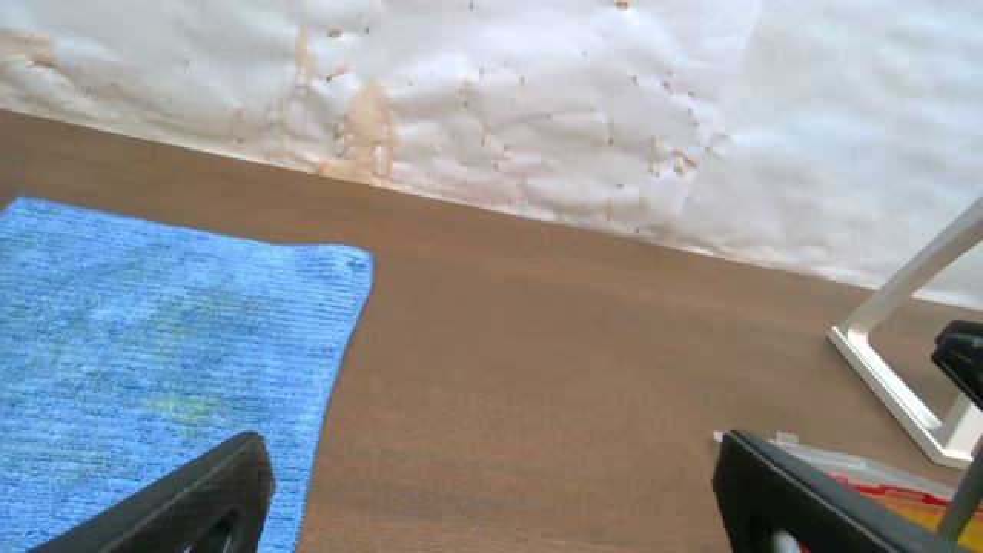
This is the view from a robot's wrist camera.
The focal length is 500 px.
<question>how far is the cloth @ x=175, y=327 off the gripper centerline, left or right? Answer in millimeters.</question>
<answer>Left 220mm</answer>
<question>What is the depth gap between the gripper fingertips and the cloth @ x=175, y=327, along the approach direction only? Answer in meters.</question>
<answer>0.200m</answer>
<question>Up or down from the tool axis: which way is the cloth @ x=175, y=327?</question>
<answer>Down</answer>
